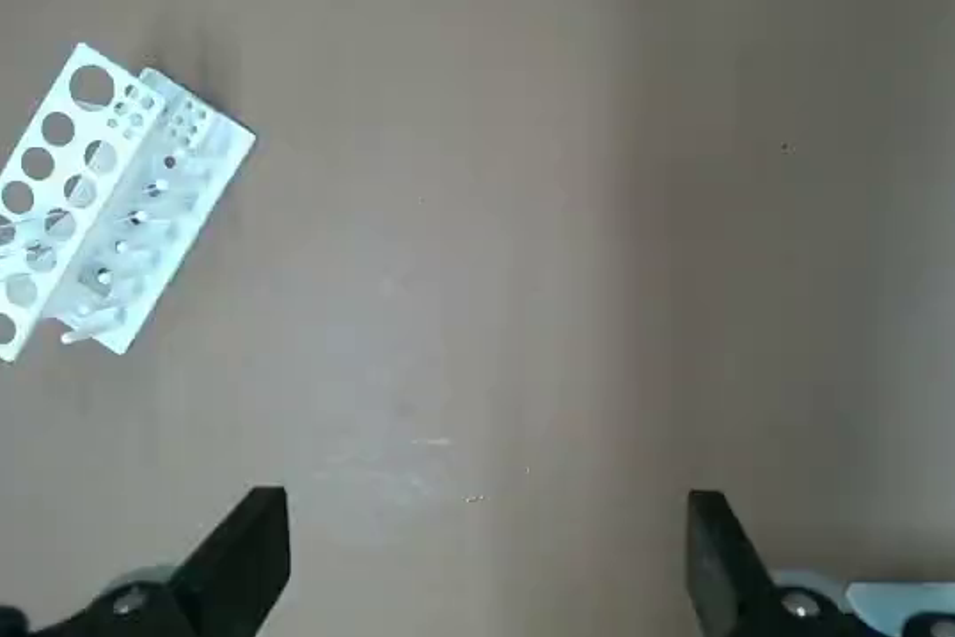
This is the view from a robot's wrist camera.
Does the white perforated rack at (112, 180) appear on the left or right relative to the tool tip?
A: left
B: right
A
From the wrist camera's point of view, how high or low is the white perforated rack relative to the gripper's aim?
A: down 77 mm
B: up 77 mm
B
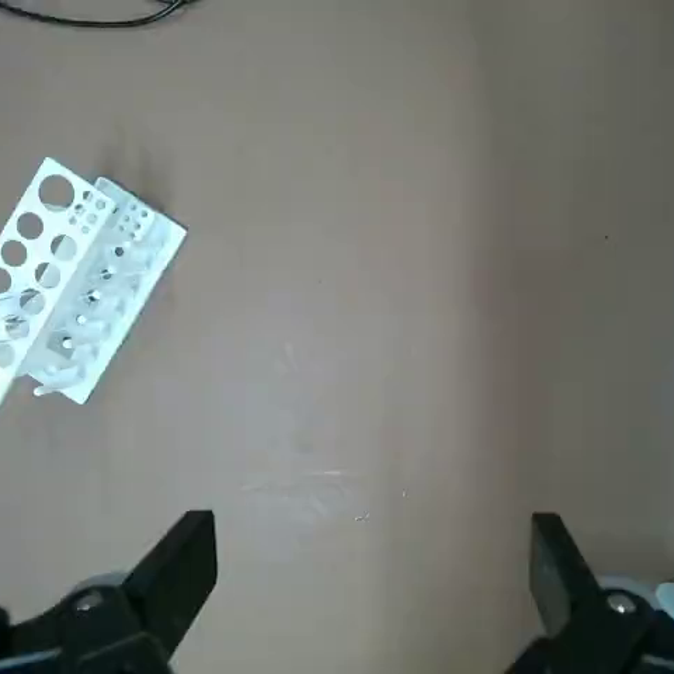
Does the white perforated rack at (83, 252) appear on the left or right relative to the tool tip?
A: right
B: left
B
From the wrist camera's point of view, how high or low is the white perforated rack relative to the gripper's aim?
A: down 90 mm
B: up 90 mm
B
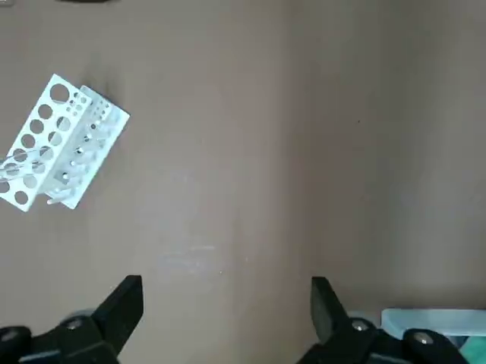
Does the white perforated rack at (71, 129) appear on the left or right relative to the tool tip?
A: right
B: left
B
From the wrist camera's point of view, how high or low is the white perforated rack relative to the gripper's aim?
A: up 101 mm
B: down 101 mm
A
